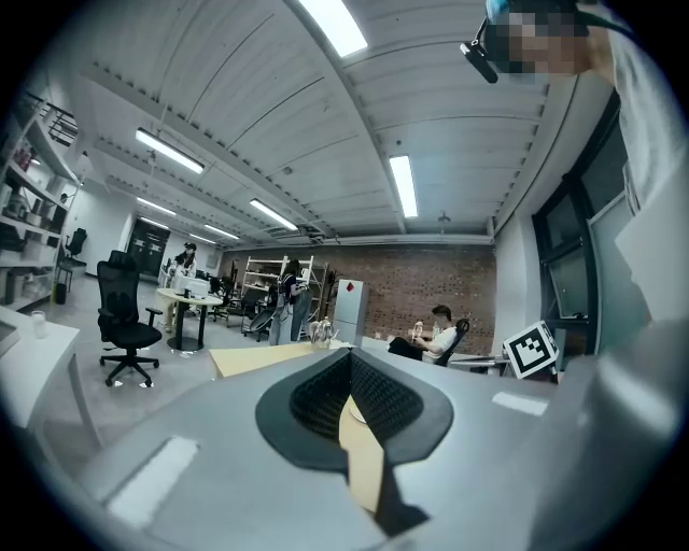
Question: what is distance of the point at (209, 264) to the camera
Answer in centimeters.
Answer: I'd say 472.6 centimeters.

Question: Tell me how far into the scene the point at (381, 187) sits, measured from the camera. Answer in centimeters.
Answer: It's roughly 239.7 centimeters from the lens.

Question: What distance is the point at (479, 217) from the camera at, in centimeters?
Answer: Around 249.9 centimeters.

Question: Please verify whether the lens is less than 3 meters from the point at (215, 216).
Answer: No

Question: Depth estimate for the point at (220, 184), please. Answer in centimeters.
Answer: Close to 261.7 centimeters.

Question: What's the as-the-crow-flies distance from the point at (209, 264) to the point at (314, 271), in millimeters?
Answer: ~3970 millimeters

